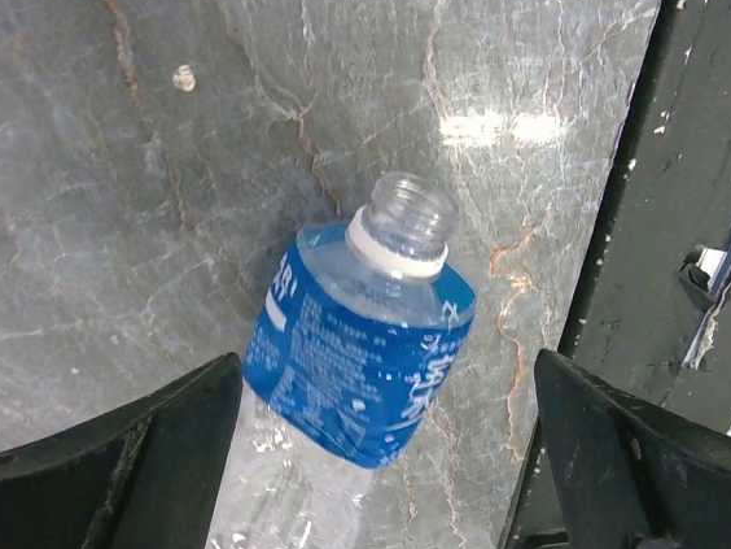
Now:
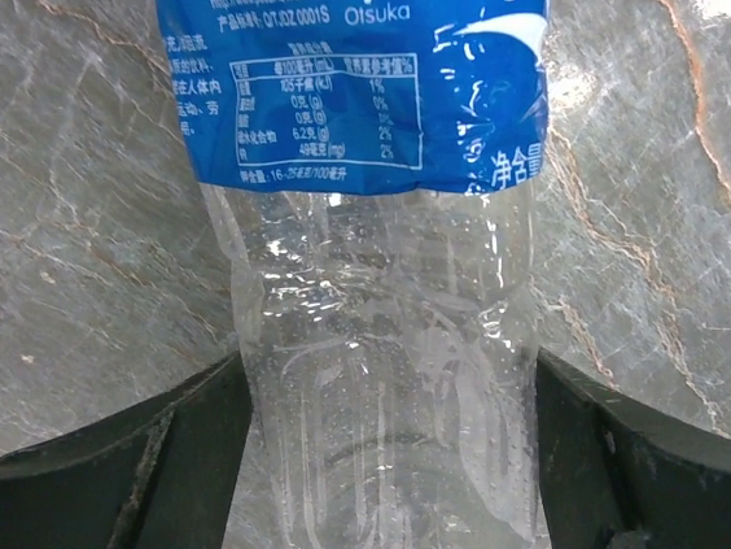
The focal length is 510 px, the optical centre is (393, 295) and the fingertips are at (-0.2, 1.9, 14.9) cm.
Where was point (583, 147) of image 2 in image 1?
[446, 385]
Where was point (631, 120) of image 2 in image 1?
[477, 382]
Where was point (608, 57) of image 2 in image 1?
[479, 354]
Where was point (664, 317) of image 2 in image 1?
[450, 468]
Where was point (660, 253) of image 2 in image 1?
[462, 440]
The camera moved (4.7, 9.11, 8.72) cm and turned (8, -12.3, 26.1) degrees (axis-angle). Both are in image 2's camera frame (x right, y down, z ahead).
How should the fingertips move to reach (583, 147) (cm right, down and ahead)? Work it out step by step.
In image 1: (446, 385)
Lens distortion: small
Corrected for the turn = (446, 385) rotated by (-8, 12.3, -26.1) degrees = (616, 404)
Shift in y = 404 - 147 = 257 px
Pixels from centre = 404 - 295 = 109 px
Depth = (focal length * move down - pixels from centre * move ahead) / shift = (510 * 9.11 - 109 * 8.72) / 257 = (4646.1 - 950.48) / 257 = 3695.62 / 257 = 14.4 cm
Right of the camera = (x - centre x) * depth / focal length = (583 - 393) * 14.4 / 510 = 5.4 cm
Down from the camera = (y - centre y) * depth / focal length = (147 - 295) * 14.4 / 510 = -4.2 cm
Offset = (right, down, depth) - fingertips = (5.4, -4.2, 14.4) - (-0.2, 1.9, 14.9) = (5.6, -6.1, -0.5) cm
Between the fingers? no
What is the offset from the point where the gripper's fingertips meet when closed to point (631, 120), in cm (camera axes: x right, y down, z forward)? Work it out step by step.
In image 1: (477, 382)
Lens distortion: small
Corrected for the turn = (477, 382) rotated by (-8, 12.3, -26.1) degrees = (647, 387)
Shift in y = 387 - 120 = 267 px
Pixels from centre = 387 - 295 = 92 px
Depth = (focal length * move down - pixels from centre * move ahead) / shift = (510 * 9.11 - 92 * 8.72) / 267 = (4646.1 - 802.24) / 267 = 3843.86 / 267 = 14.4 cm
Right of the camera = (x - centre x) * depth / focal length = (631 - 393) * 14.4 / 510 = 6.7 cm
Down from the camera = (y - centre y) * depth / focal length = (120 - 295) * 14.4 / 510 = -4.9 cm
Offset = (right, down, depth) - fingertips = (6.7, -4.9, 14.4) - (-0.2, 1.9, 14.9) = (6.9, -6.8, -0.5) cm
Between the fingers? no
